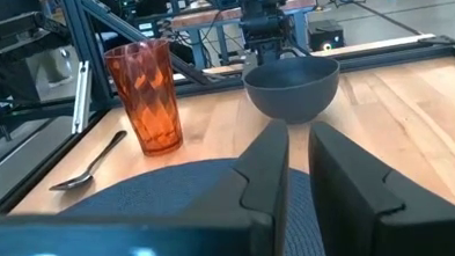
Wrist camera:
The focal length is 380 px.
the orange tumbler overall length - 0.166 m
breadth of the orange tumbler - 0.073 m
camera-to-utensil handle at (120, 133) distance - 0.637 m
